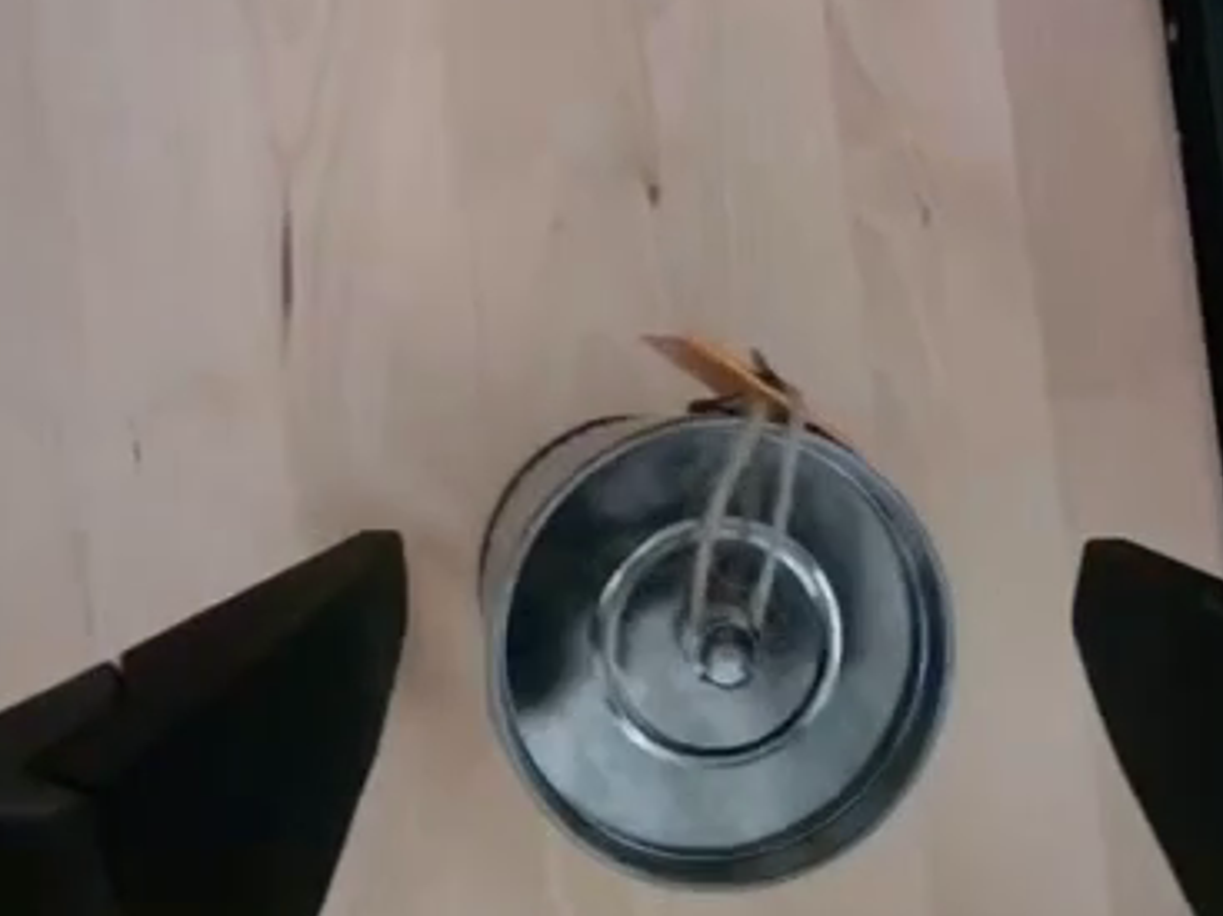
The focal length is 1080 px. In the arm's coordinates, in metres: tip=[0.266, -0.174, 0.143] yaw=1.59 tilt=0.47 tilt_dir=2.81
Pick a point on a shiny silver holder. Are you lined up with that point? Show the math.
Shiny silver holder: at (718, 654)
Where the gripper would land: (632, 551)
Error right in the picture ≈ 0.014 m
Error up in the picture ≈ -0.017 m
Picture right, in the arm's axes = (cos(yaw), sin(yaw)) = (cos(1.59), sin(1.59)) = (-0.019, 1.000)
Picture up, in the arm's axes = (-sin(yaw), cos(yaw)) = (-1.000, -0.019)
Move = error right × picture right + error up × picture up = 0.014 × (-0.019, 1.000) + (-0.017) × (-1.000, -0.019) = (0.017, 0.014) m
Target = tip + move = (0.266, -0.174) + (0.017, 0.014) = (0.283, -0.160) m
Distance to move = √(0.017² + 0.014²) = 0.022 m
Lined up (within 0.02 m)? 0.022 ≥ 0.02, so no
